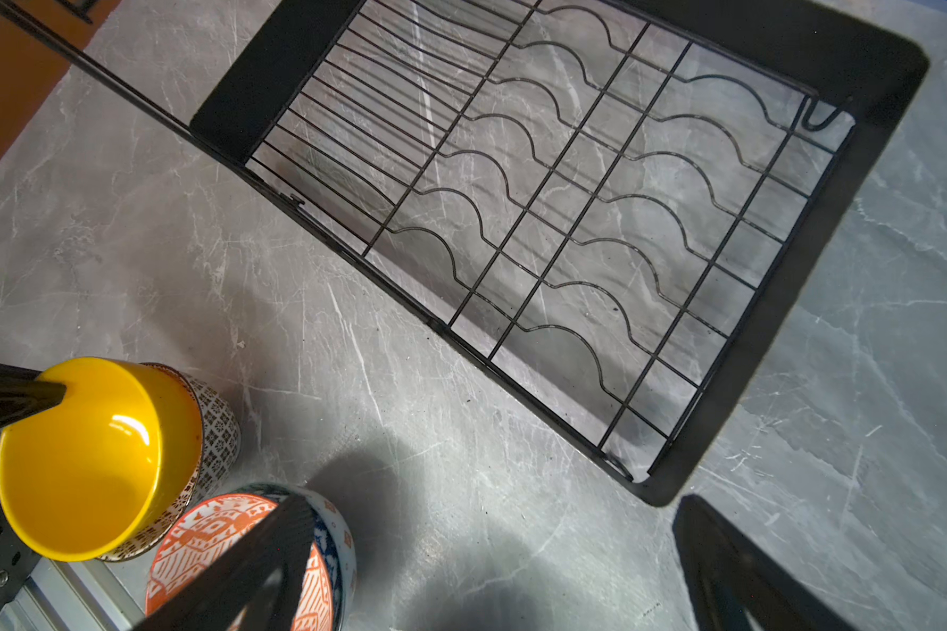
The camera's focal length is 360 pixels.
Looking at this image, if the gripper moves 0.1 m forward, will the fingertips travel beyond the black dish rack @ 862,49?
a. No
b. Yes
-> a. No
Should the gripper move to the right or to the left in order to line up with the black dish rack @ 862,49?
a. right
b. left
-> a. right
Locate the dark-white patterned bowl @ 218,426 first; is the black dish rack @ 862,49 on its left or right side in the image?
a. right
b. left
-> a. right
